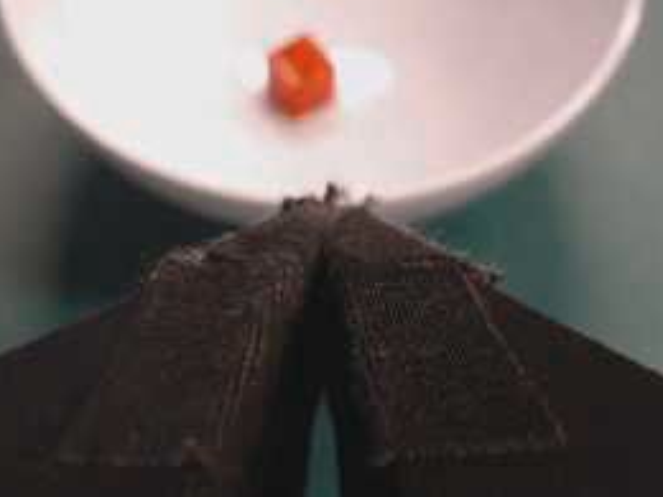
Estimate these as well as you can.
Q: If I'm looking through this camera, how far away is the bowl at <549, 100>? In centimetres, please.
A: 27.5
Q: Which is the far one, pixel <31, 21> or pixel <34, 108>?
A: pixel <34, 108>
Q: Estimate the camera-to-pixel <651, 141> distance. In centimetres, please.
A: 31.5
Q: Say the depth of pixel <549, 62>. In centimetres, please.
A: 28.6
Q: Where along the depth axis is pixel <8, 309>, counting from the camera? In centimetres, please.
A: 29.4
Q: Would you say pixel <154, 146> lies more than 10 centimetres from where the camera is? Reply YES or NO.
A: YES
